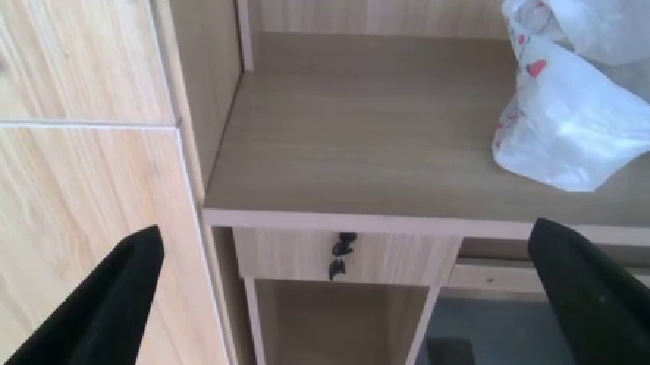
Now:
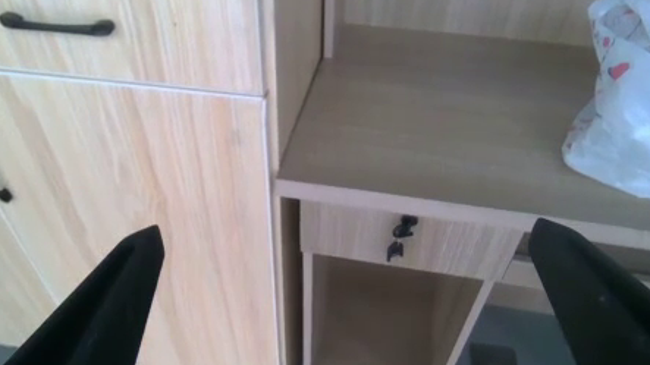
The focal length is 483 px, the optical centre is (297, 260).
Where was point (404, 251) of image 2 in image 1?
[346, 268]
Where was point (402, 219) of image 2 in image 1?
[341, 236]
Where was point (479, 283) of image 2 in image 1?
[425, 289]
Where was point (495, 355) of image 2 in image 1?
[451, 347]
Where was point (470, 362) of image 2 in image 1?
[428, 357]
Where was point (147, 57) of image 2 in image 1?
[41, 94]
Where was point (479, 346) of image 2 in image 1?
[434, 340]
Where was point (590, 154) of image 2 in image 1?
[519, 152]
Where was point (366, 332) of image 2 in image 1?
[321, 342]
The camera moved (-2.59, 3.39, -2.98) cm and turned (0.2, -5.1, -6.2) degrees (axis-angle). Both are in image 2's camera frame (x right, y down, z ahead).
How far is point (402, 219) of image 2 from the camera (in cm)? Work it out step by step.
Same point in image 1: (341, 236)
Lens distortion: small
With the camera's turn undone = (341, 236) rotated by (-0.2, 5.1, 6.2) degrees = (387, 245)
Shift in y = 245 - 219 = 26 px
Pixels from centre = 245 - 260 = -15 px
Depth = (focal length · move down - pixels from centre · move ahead) / shift = (483 · 3.39 - (-15) · (-2.98)) / 26 = (1637.37 - 44.7) / 26 = 1592.67 / 26 = 61.3 cm
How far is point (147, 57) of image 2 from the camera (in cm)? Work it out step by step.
Same point in image 1: (41, 94)
Lens distortion: small
With the camera's turn undone = (41, 94) rotated by (-0.2, 5.1, 6.2) degrees = (112, 79)
Shift in x = 112 - 147 = -35 px
Pixels from centre = 112 - 297 = -185 px
Depth = (focal length · move right - pixels from centre · move ahead) / shift = (483 · (-2.59) - (-185) · (-2.98)) / (-35) = (-1250.97 - 551.3) / (-35) = -1802.27 / (-35) = 51.5 cm
